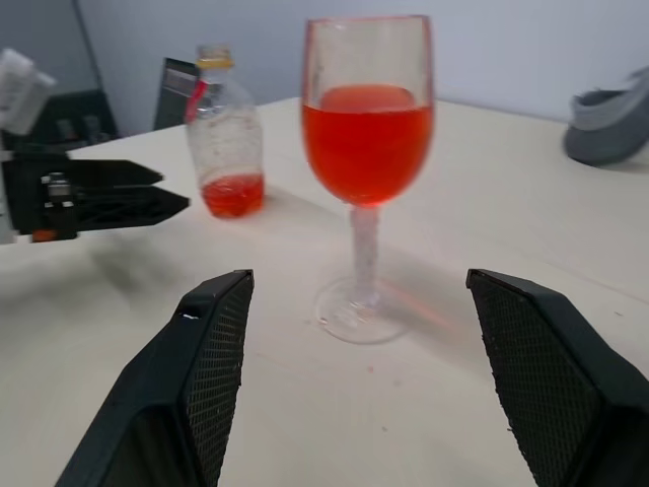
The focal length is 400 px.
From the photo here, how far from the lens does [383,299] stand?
298 millimetres

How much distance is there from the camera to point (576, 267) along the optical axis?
314 mm

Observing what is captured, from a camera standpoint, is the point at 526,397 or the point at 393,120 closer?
the point at 526,397

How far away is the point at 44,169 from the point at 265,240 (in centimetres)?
18.4

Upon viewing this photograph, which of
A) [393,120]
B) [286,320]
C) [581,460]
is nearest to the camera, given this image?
[581,460]

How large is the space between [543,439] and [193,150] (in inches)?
14.26

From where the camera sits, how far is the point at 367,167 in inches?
7.52

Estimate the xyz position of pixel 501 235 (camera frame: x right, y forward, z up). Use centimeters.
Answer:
(15.9, 35.6, 0.8)

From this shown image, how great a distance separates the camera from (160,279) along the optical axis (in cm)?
32.8

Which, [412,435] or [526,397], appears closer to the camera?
[526,397]

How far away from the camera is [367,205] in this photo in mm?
220

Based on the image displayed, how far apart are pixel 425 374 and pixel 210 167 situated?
259 mm

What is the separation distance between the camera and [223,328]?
7.9 centimetres

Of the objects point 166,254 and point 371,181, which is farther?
point 166,254

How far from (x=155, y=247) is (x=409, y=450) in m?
0.286

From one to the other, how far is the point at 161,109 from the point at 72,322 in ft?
2.675

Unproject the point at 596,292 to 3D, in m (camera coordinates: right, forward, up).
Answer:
(0.198, 0.288, -0.035)

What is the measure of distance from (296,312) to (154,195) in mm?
150

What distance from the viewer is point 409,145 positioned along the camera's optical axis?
188 mm

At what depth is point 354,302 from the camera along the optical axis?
299 mm

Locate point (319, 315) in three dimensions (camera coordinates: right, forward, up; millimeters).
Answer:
(-2, 290, -51)

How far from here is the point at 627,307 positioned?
0.897 feet

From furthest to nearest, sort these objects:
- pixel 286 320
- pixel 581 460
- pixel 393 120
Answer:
1. pixel 286 320
2. pixel 393 120
3. pixel 581 460
